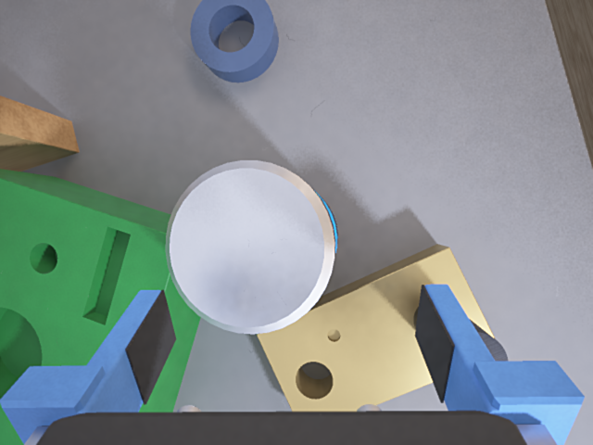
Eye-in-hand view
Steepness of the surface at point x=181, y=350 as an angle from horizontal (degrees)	90
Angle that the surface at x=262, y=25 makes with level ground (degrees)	0
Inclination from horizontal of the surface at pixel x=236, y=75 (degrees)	89
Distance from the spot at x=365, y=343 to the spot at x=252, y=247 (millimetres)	117
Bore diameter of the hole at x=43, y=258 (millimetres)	18
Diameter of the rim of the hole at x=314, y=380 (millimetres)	24
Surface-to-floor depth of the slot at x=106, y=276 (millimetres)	10
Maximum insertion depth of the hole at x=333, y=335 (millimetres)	4
